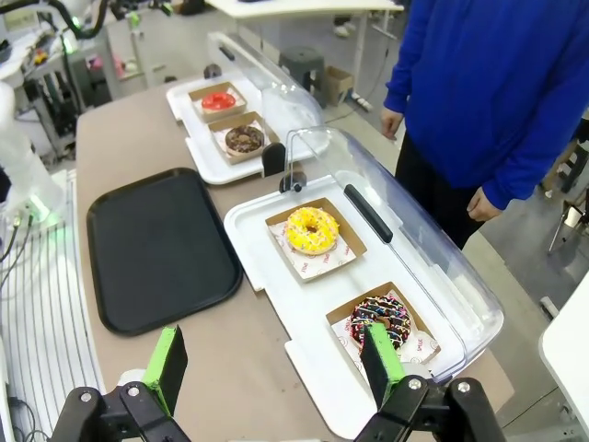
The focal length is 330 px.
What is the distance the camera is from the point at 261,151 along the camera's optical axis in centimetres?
72.8

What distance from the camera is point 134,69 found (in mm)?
1902

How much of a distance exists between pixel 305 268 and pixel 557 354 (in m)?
0.516

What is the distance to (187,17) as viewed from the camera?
9.037 feet

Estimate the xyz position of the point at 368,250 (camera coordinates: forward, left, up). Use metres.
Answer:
(0.592, -0.133, -0.042)

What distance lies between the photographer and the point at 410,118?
2.828 feet

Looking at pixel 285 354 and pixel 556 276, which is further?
pixel 556 276

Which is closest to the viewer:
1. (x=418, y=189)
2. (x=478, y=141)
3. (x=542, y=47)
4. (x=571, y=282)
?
(x=542, y=47)

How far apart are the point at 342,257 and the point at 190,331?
0.285 meters

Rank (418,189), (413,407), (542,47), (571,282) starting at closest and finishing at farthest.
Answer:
1. (413,407)
2. (542,47)
3. (418,189)
4. (571,282)

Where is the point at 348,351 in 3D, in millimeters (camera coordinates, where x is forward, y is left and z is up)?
(463, -78, -182)

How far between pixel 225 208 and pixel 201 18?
299.7 centimetres

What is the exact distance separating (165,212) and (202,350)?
300 mm

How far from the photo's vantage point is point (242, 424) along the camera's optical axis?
41.1 centimetres

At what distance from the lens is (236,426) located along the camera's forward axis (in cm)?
40.9

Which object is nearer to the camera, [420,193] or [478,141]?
[478,141]

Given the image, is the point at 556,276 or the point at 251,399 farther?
the point at 556,276

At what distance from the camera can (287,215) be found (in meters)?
0.612

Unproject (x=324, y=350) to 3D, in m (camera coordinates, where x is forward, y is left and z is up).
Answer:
(0.478, -0.044, -0.185)

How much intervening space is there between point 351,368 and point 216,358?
20.3cm

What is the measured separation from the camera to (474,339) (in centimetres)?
42.3

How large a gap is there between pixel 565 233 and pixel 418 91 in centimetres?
166.7

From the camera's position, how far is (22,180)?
644 mm
